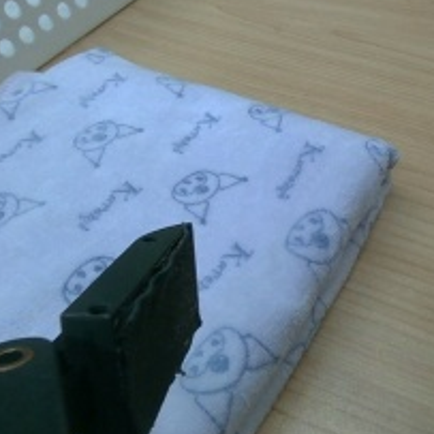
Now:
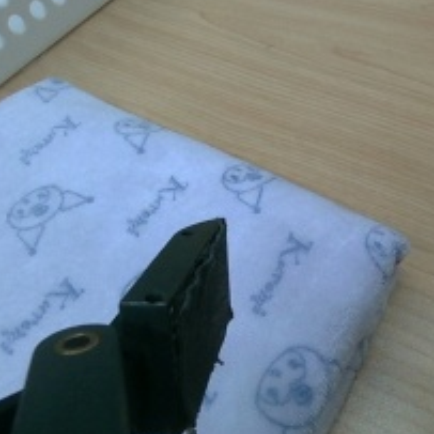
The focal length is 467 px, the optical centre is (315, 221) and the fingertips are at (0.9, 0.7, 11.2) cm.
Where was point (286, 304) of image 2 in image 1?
[305, 186]
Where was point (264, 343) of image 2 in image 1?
[288, 215]
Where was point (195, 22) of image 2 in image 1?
[212, 12]
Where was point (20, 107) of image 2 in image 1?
[76, 67]
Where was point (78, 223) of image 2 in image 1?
[132, 145]
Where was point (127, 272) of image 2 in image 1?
[175, 177]
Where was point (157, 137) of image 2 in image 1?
[192, 86]
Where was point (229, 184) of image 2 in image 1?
[255, 115]
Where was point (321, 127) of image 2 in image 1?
[325, 87]
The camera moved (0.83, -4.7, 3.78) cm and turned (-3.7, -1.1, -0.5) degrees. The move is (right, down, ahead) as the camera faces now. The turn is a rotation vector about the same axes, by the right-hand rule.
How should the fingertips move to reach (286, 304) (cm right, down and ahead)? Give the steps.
Same point in image 1: (305, 186)
Lens distortion: small
Corrected for the turn = (305, 186) rotated by (3.7, 1.1, 0.5) degrees = (314, 155)
Shift in y = 155 - 304 = -149 px
Pixels from centre = 155 - 221 = -66 px
Depth = (focal length * move down - pixels from centre * move ahead) / shift = (467 * (-4.7) - (-66) * 3.78) / (-149) = (-2194.9 - (-249.48)) / (-149) = -1945.42 / (-149) = 13.1 cm
Right of the camera = (x - centre x) * depth / focal length = (286 - 315) * 13.1 / 467 = -0.8 cm
Down from the camera = (y - centre y) * depth / focal length = (304 - 221) * 13.1 / 467 = 2.3 cm
Offset = (right, down, depth) - fingertips = (-0.8, 2.3, 13.1) - (0.9, 0.7, 11.2) = (-1.7, 1.6, 1.9) cm
Between the fingers? no
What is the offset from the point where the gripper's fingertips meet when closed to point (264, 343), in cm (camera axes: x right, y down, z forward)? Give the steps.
Same point in image 1: (288, 215)
Lens distortion: small
Corrected for the turn = (288, 215) rotated by (3.7, 1.1, 0.5) degrees = (297, 185)
Shift in y = 185 - 343 = -158 px
Pixels from centre = 185 - 221 = -36 px
Depth = (focal length * move down - pixels from centre * move ahead) / shift = (467 * (-4.7) - (-36) * 3.78) / (-158) = (-2194.9 - (-136.08)) / (-158) = -2058.82 / (-158) = 13.0 cm
Right of the camera = (x - centre x) * depth / focal length = (264 - 315) * 13.0 / 467 = -1.4 cm
Down from the camera = (y - centre y) * depth / focal length = (343 - 221) * 13.0 / 467 = 3.4 cm
Offset = (right, down, depth) - fingertips = (-1.4, 3.4, 13.0) - (0.9, 0.7, 11.2) = (-2.3, 2.7, 1.8) cm
Between the fingers? no
